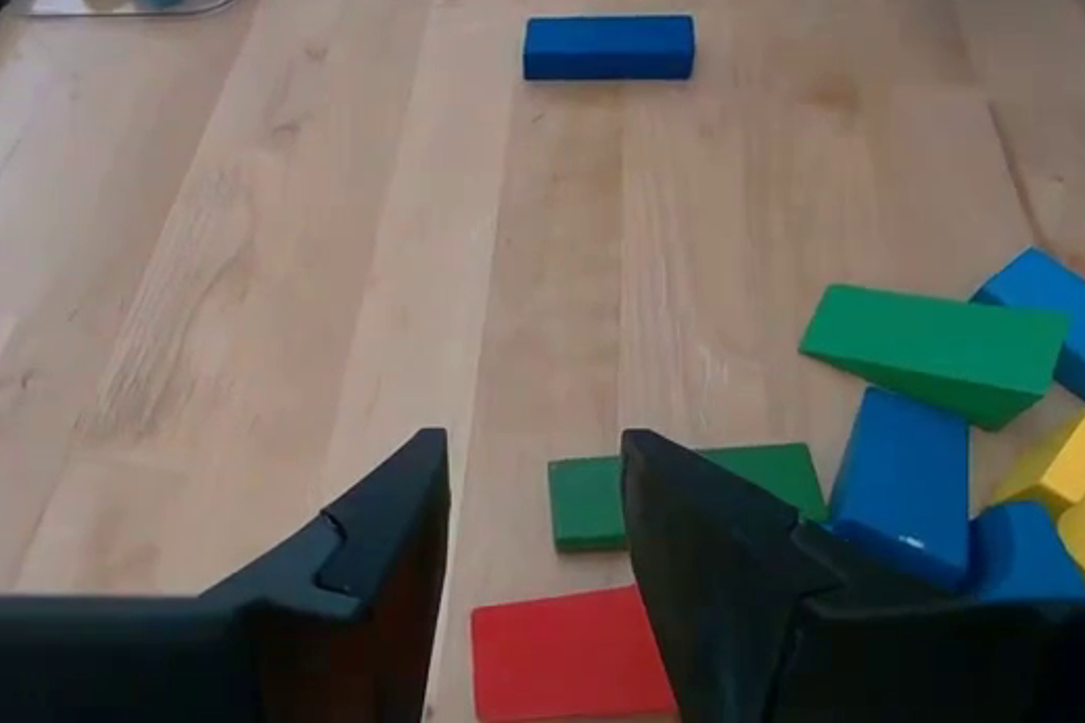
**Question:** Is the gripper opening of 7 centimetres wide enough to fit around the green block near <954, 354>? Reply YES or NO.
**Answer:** YES

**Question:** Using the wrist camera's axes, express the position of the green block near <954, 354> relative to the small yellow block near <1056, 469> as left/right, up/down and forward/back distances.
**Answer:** 0.5 centimetres to the left, 2.8 centimetres up, 2.9 centimetres forward

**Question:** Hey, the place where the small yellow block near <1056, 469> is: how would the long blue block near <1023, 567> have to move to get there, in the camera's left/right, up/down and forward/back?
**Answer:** 1.7 centimetres to the right, 2.1 centimetres up, 1.0 centimetres forward

